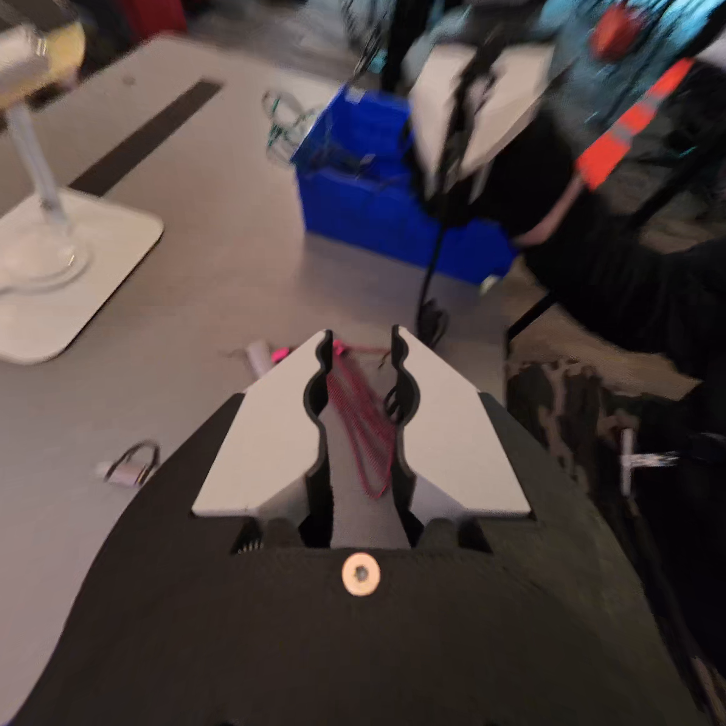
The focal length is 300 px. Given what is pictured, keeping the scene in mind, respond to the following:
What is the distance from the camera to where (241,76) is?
1.993 ft

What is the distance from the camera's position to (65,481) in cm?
26.1

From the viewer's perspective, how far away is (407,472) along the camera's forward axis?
0.070 metres

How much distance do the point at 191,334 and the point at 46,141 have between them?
403 mm

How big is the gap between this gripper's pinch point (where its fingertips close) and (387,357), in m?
0.216

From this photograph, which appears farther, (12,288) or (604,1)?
(604,1)

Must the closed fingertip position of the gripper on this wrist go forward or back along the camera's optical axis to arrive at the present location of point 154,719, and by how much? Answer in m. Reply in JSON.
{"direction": "back", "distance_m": 0.115}

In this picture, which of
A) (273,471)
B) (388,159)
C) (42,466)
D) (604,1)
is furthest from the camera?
(604,1)

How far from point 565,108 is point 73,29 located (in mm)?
3532

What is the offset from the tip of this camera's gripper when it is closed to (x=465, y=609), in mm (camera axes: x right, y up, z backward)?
(15, -52, 106)

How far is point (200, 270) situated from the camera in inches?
14.97

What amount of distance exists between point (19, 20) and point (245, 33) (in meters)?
3.015

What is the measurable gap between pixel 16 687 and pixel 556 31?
52.6 cm

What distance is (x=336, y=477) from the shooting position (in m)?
0.295

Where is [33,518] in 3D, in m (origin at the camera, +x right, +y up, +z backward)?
(-0.266, -0.126, -0.246)

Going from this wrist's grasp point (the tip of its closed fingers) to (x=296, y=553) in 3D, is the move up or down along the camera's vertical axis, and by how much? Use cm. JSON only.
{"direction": "down", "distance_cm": 4.8}

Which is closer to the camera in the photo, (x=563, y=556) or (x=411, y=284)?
(x=563, y=556)

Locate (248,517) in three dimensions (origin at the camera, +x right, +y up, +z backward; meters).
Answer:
(-0.023, -0.031, -0.062)

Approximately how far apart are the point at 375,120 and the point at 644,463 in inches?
22.18

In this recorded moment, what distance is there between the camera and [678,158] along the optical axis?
6.559 feet

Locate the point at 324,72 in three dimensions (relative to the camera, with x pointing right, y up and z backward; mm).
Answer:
(-275, 2077, -2180)

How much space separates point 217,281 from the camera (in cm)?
37.7

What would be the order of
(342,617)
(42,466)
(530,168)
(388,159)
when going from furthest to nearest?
(388,159) > (42,466) > (530,168) > (342,617)

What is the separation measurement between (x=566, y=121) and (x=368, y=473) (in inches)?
133.45

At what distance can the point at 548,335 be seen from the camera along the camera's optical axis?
1356 mm

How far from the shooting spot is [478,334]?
0.401 metres

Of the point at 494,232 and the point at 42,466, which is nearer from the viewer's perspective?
the point at 42,466
